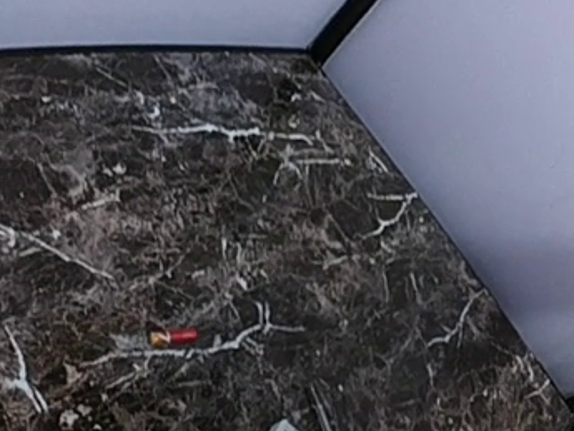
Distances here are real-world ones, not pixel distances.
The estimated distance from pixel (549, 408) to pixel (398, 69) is 22.9 inches.
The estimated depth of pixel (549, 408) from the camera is 27.8 inches.
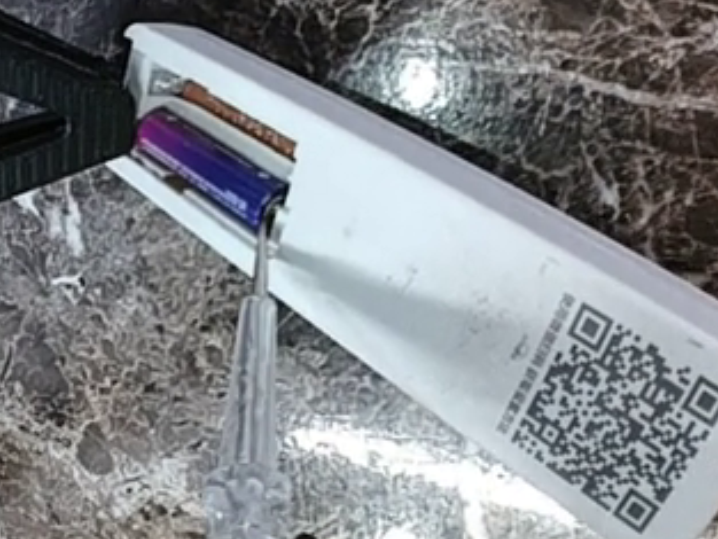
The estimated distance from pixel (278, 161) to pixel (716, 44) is 3.2 inches.
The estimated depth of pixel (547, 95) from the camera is 5.4 inches.
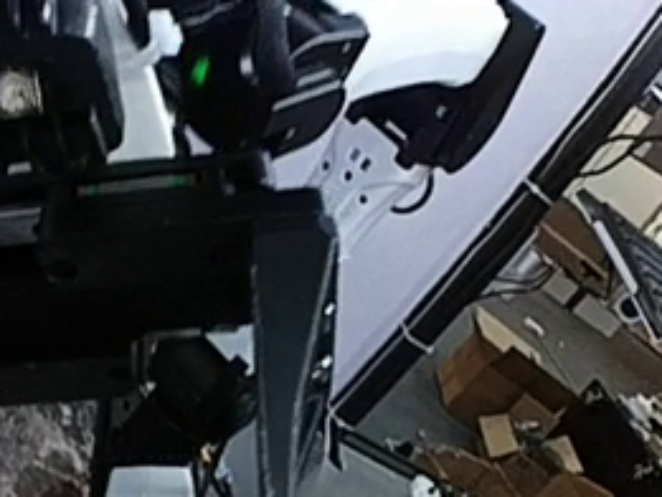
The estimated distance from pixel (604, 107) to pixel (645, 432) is 125.3 inches.
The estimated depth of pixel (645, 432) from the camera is 144.7 inches.
